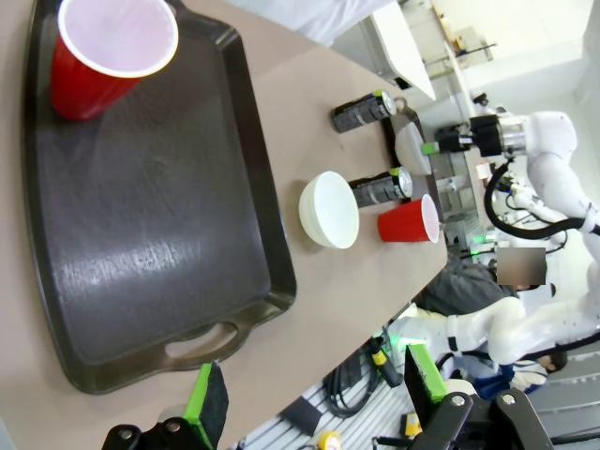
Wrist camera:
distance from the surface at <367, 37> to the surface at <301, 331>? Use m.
approximately 1.056 m
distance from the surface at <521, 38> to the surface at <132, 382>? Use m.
approximately 4.250 m
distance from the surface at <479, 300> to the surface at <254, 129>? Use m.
approximately 1.490 m
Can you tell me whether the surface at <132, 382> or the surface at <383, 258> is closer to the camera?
the surface at <132, 382>
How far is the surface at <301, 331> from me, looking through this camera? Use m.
approximately 0.458 m
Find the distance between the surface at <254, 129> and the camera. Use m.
approximately 0.419 m
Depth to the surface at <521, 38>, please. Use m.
approximately 2.689 m
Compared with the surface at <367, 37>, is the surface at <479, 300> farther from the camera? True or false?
true
